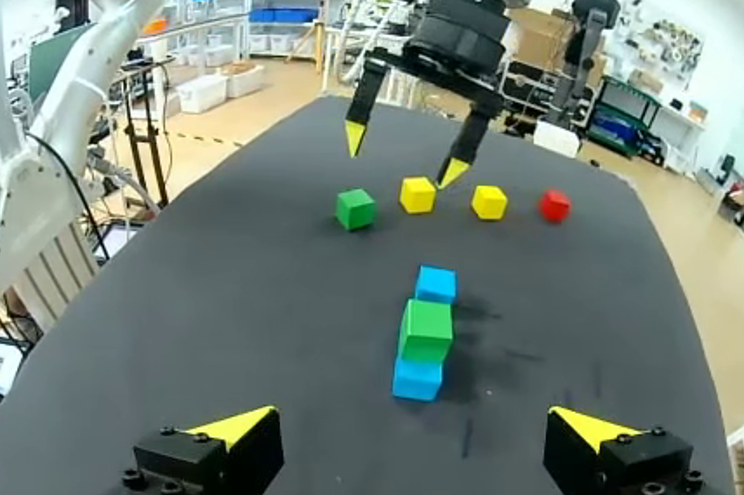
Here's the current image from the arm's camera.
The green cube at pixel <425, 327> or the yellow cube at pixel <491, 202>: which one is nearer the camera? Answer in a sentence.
The closer one is the green cube.
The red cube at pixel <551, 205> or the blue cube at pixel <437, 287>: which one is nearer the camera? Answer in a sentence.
The closer one is the blue cube.
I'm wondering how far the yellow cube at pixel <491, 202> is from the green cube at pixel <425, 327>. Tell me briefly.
Roughly 249 mm.
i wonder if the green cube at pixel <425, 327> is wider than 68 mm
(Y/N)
N
